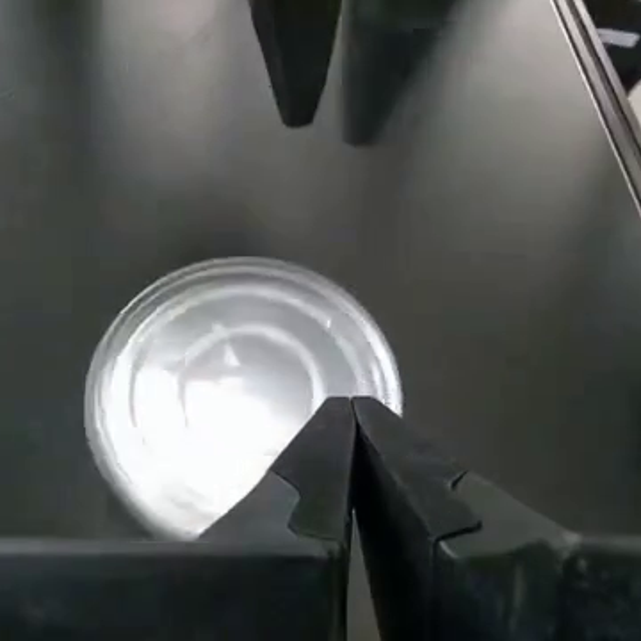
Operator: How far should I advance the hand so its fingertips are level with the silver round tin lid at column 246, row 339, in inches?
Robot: Around 2.2 inches to go.
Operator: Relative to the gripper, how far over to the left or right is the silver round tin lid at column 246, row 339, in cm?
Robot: Close to 2.6 centimeters left.
